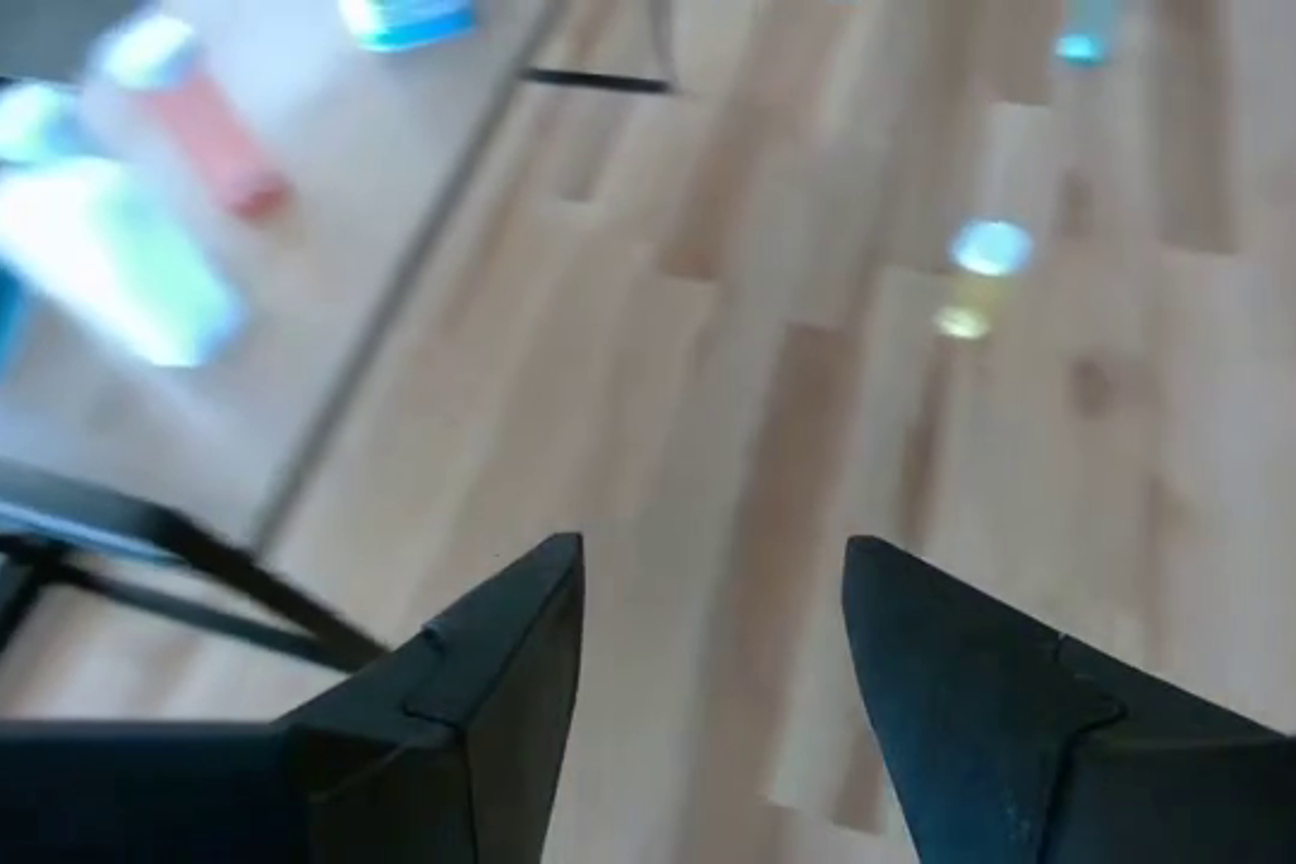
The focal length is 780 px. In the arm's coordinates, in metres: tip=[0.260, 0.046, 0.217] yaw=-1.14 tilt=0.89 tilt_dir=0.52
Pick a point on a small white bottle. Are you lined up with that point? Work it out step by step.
Small white bottle: pixel (68, 217)
Spot straight below the gripper: (753, 781)
Error right in the image ≈ -0.171 m
Error up in the image ≈ 0.116 m
Image right, in the arm's axes = (cos(yaw), sin(yaw)) = (cos(-1.14), sin(-1.14)) = (0.418, -0.909)
Image up, in the arm's axes = (-sin(yaw), cos(yaw)) = (0.909, 0.418)
Move = error right · image right + error up · image up = -0.171 · (0.418, -0.909) + 0.116 · (0.909, 0.418) = (0.034, 0.204) m
New position = tip + move = (0.260, 0.046) + (0.034, 0.204) = (0.294, 0.250) m
Distance to move = √(0.034² + 0.204²) = 0.207 m
Lined up (within 0.02 m)? 0.207 ≥ 0.02, so no
